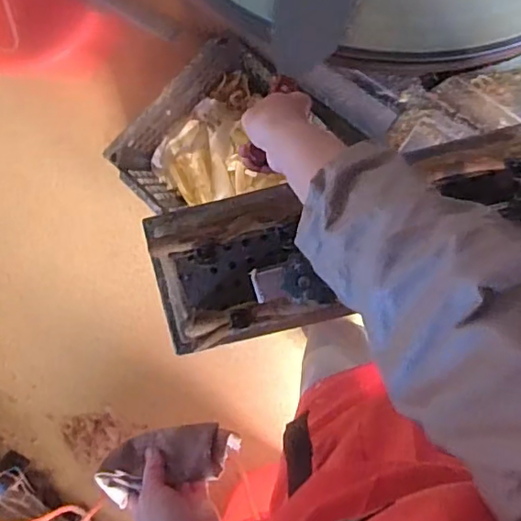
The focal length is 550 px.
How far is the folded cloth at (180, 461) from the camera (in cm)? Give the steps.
Endpoints: (95, 482), (239, 436)
Physical size ≈ 15.8 cm
Size in pixels = √((239 − 95)² + (482 − 436)²) = 151 px
Depth = focal length × physical size ÷ size in pixels = 550 × 15.8 ÷ 151 = 57.5 cm
